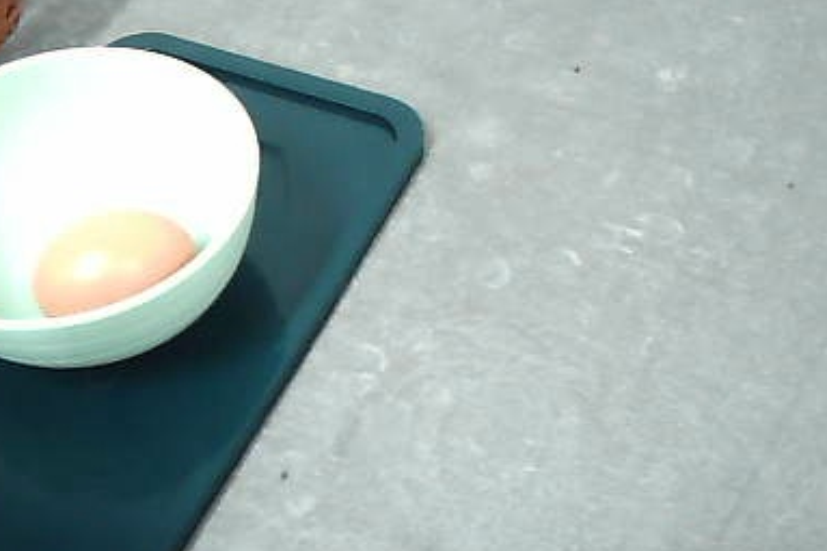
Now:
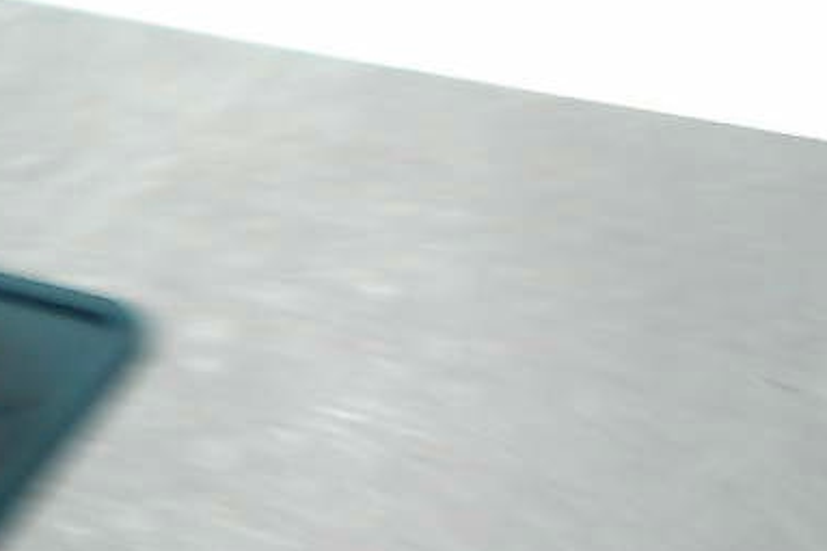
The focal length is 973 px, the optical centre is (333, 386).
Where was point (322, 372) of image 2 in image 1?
[604, 179]
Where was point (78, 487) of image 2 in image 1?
[367, 303]
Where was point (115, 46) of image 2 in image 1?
out of view
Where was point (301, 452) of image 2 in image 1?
[582, 271]
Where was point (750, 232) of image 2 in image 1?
out of view
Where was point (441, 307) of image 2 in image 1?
[738, 98]
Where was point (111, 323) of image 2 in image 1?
[387, 123]
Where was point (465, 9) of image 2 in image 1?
out of view
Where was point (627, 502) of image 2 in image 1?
out of view
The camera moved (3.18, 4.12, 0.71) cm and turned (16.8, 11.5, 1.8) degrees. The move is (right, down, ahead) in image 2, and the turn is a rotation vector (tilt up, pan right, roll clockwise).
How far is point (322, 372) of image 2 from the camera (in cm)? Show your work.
Match in image 1: (604, 179)
Lens distortion: small
Corrected for the turn = (604, 179) rotated by (-16.8, -11.5, -1.8) degrees = (396, 465)
Shift in y = 465 − 372 = 93 px
Pixels from centre = 465 − 386 = 79 px
Depth = (focal length × move down − pixels from centre × move ahead) / shift = (973 × 4.12 − 79 × 0.71) / 93 = (4008.76 − 56.09) / 93 = 3952.67 / 93 = 42.5 cm
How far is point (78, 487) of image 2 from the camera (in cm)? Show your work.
Match in image 1: (367, 303)
Lens distortion: small
Corrected for the turn = (367, 303) rotated by (-16.8, -11.5, -1.8) degrees = (169, 595)
Shift in y = 595 − 487 = 108 px
Pixels from centre = 595 − 386 = 209 px
Depth = (focal length × move down − pixels from centre × move ahead) / shift = (973 × 4.12 − 209 × 0.71) / 108 = (4008.76 − 148.39) / 108 = 3860.37 / 108 = 35.7 cm
